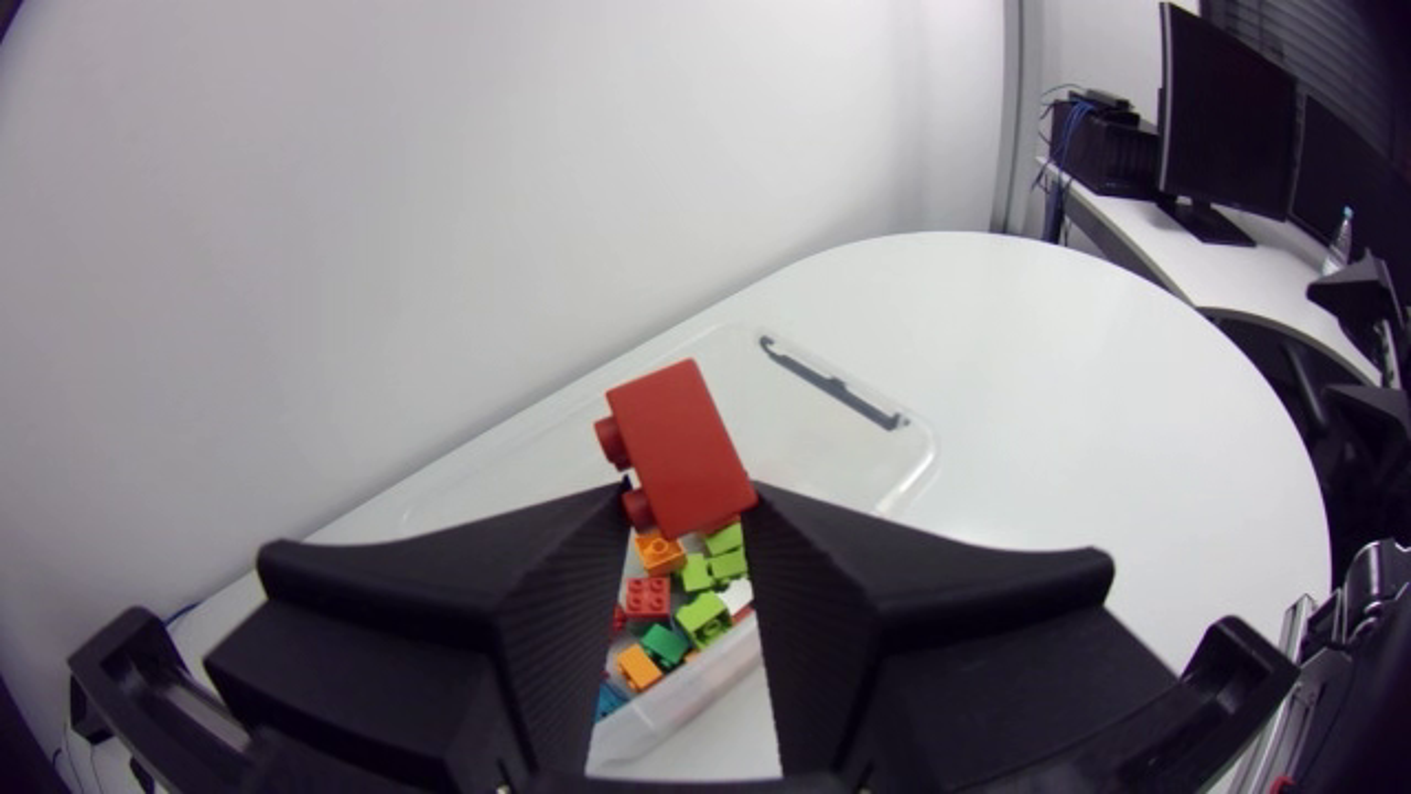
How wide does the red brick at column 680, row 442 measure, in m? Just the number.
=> 0.019
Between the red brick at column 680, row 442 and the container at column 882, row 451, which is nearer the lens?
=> red brick
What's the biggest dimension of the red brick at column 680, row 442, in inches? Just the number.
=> 1.3
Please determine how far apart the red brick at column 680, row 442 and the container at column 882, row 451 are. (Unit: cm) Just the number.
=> 23.9
